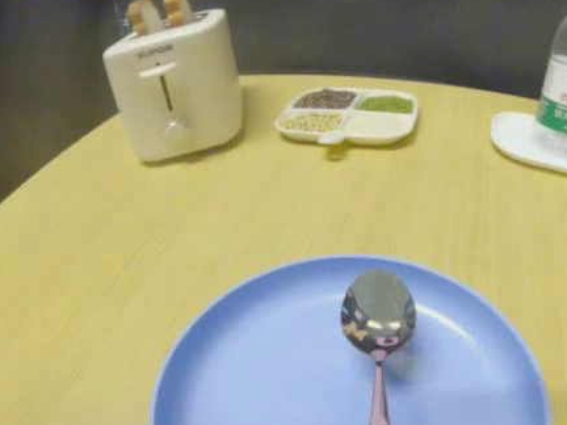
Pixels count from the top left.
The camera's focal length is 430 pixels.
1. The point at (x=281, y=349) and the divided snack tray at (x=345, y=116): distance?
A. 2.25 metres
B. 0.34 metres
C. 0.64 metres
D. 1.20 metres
B.
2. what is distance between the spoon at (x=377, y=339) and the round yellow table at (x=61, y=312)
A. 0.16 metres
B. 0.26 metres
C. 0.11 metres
B.
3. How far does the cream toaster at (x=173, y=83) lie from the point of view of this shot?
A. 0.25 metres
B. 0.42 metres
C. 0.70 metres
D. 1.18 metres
B.
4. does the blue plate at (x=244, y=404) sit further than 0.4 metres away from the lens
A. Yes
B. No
B.
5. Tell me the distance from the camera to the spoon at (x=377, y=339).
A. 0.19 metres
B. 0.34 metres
A.
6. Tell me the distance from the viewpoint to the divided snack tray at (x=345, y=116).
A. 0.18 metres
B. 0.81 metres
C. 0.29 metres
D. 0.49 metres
D.
